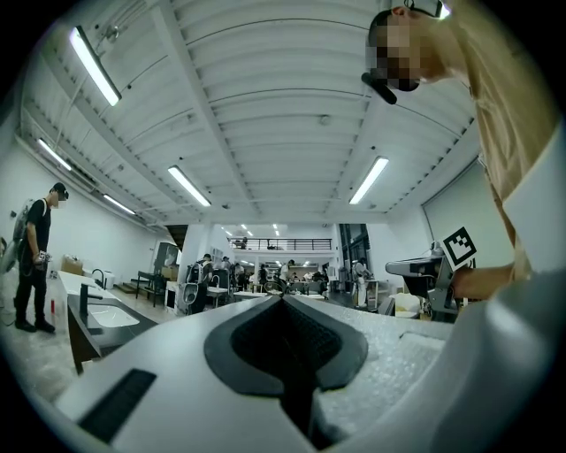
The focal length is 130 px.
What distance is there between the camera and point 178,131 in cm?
139.5

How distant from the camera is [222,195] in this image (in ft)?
9.852

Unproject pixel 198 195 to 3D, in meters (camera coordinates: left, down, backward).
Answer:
(1.732, -0.633, -2.355)

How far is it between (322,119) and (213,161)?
1.842m

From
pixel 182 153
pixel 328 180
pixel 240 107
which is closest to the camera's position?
pixel 240 107

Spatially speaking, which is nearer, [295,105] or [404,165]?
[295,105]

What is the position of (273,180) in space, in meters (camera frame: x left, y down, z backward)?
(0.237, -0.915, -2.577)

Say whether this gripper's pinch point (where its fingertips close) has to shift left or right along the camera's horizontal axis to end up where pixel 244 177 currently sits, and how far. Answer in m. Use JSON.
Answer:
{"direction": "left", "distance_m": 0.809}

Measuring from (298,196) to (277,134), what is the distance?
1593 millimetres

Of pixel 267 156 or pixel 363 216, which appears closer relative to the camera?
pixel 267 156

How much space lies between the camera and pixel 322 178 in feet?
8.128

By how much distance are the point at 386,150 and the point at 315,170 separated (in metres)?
1.264

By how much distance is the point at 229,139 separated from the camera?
1.676 meters

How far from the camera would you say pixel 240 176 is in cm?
237.6

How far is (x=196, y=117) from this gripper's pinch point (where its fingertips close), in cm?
222.7

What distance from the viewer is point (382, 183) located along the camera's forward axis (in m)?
2.464

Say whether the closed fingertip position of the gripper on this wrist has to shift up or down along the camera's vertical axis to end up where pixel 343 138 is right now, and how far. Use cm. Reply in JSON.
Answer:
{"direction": "up", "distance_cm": 133.2}

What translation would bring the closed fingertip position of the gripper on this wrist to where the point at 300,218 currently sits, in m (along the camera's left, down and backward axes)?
(-0.411, -0.279, -3.700)

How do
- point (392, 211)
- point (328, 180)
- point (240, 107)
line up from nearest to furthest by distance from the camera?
point (240, 107)
point (328, 180)
point (392, 211)

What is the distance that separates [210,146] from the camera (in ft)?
5.693

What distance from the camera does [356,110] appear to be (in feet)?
4.028

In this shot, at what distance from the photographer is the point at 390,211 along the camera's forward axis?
11.443 ft

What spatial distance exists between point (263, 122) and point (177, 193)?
111.60 inches

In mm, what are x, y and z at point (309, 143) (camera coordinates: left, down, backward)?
(-346, -1230, -1779)

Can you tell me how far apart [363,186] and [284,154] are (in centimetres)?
144.7

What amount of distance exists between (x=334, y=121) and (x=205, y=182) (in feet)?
8.614

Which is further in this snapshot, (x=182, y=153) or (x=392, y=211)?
(x=392, y=211)
